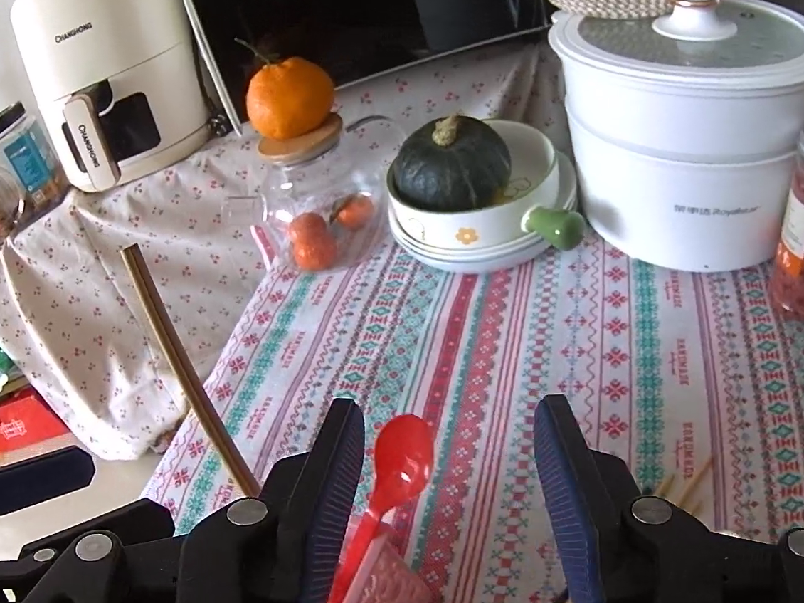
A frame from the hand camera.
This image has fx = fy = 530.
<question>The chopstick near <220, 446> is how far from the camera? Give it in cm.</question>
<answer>20.8 cm</answer>
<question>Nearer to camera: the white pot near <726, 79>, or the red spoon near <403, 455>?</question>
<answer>the red spoon</answer>
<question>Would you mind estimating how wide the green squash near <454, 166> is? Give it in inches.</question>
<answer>4.1 in</answer>
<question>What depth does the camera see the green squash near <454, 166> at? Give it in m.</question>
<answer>0.425 m</answer>
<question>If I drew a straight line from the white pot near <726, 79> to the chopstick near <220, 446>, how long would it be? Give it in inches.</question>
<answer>13.6 in</answer>
